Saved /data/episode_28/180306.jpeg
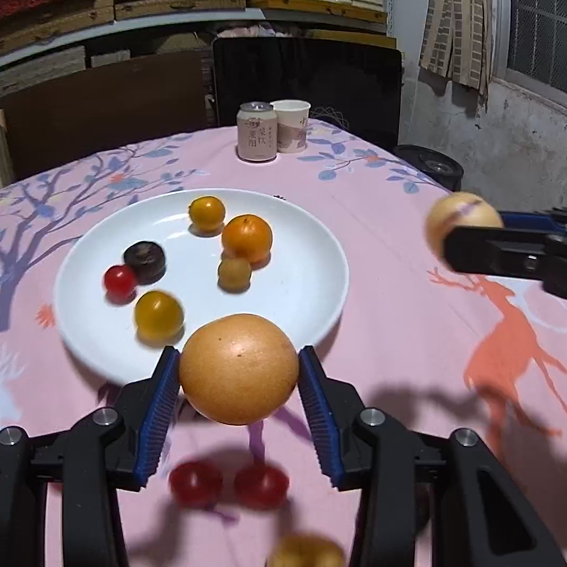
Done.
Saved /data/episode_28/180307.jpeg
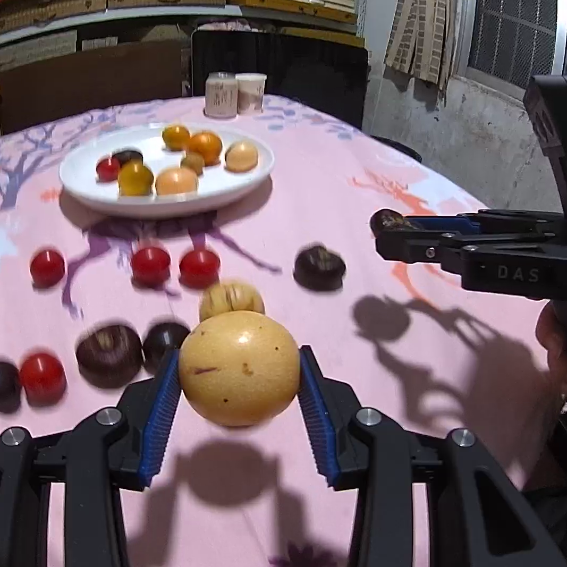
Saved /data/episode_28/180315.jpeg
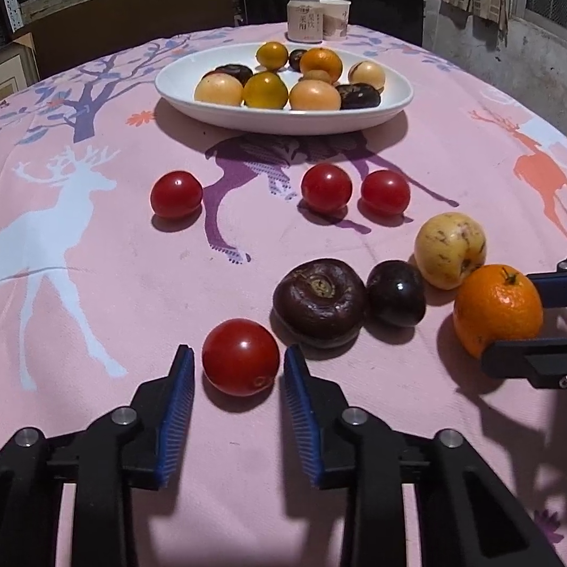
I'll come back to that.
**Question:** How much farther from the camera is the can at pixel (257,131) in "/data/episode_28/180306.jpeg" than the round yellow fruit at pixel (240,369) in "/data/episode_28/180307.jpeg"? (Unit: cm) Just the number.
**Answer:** 37.5

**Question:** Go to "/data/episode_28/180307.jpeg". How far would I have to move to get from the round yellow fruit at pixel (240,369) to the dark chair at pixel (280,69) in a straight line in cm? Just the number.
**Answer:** 158.8

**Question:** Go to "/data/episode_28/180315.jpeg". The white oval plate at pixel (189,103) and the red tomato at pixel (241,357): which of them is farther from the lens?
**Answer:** white oval plate

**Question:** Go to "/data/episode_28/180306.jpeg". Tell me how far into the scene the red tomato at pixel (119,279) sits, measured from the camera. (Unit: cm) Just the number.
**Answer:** 26.7

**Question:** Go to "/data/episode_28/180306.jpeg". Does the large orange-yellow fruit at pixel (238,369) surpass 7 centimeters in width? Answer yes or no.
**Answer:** no

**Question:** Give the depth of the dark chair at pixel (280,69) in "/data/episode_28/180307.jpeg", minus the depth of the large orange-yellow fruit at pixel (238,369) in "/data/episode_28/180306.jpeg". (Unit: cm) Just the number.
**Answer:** 121.2

